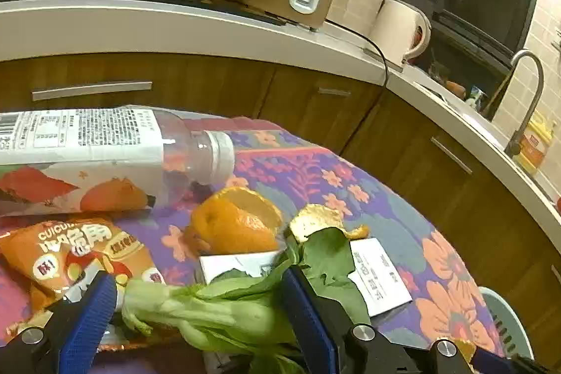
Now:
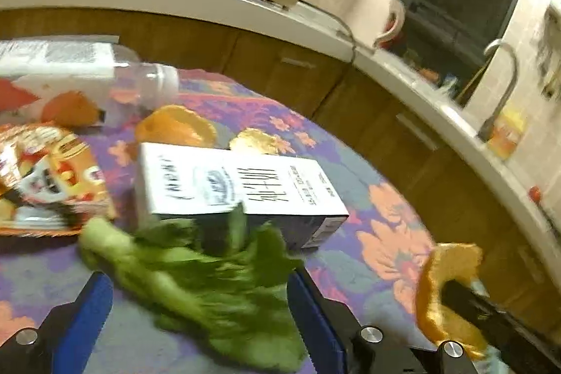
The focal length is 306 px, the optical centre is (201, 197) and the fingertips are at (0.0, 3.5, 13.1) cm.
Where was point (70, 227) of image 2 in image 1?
[134, 340]
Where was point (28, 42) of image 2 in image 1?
[53, 109]
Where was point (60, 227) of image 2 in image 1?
[123, 341]
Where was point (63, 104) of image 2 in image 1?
[106, 192]
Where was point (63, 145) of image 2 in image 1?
[115, 244]
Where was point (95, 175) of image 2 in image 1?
[155, 277]
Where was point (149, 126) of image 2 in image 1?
[208, 216]
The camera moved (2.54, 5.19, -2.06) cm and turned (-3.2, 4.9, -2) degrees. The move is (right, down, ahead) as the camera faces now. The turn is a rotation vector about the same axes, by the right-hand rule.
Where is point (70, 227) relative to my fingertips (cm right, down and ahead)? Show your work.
In image 1: (134, 340)
Lens distortion: too large to triangulate
Estimated depth ≈ 15.0 cm
Right of the camera ≈ -6.9 cm
Down from the camera ≈ 1.5 cm
From the fingertips = (right, down, depth) - fingertips = (-6.9, 1.5, 15.0) - (0.0, 3.5, 13.1) = (-6.9, -2.0, 1.9) cm
Is that point where the fingertips would close? no
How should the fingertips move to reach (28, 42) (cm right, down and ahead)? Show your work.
In image 1: (53, 109)
Lens distortion: too large to triangulate
Estimated depth ≈ 18.5 cm
Right of the camera ≈ -13.3 cm
Down from the camera ≈ -11.9 cm
From the fingertips = (right, down, depth) - fingertips = (-13.3, -11.9, 18.5) - (0.0, 3.5, 13.1) = (-13.3, -15.4, 5.4) cm
Is that point where the fingertips would close? no
